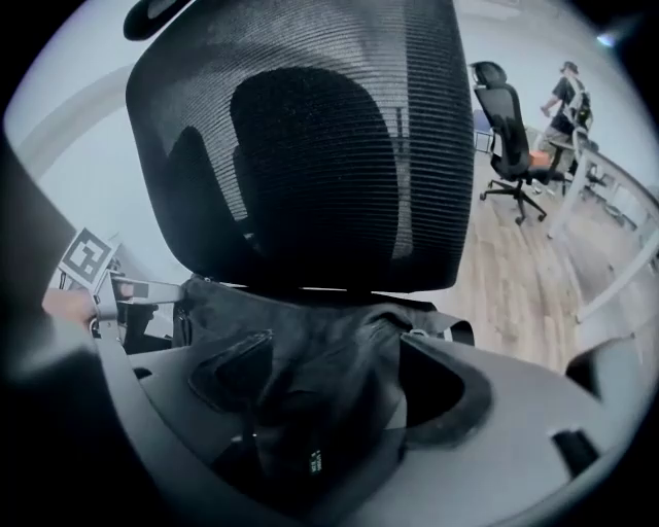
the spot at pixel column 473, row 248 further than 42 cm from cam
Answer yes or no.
Yes
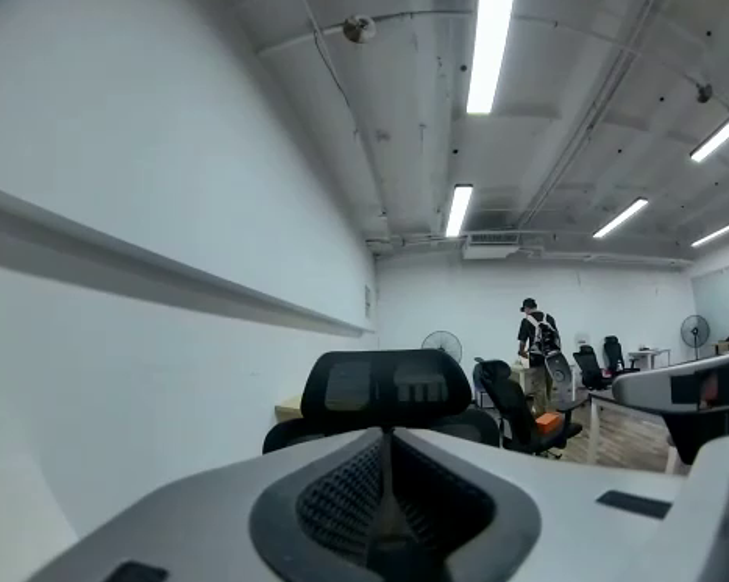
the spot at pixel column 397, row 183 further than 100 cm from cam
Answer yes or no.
Yes
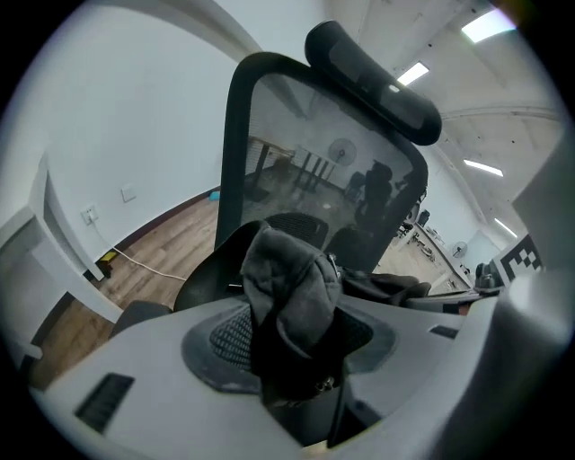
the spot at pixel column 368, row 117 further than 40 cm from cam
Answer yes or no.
No
